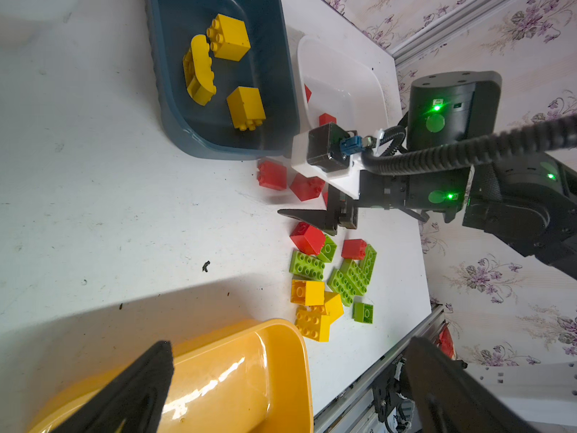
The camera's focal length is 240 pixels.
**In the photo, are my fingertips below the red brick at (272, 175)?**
Yes.

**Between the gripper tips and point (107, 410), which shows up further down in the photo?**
Point (107, 410) is further down in the photo.

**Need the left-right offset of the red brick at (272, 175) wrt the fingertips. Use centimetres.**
For the fingers to line up with the red brick at (272, 175), the hand should shift 2.9 centimetres left.

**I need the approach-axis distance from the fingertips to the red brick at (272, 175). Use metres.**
Only counting the approach direction, the red brick at (272, 175) is forward of the fingertip plane by 0.269 metres.

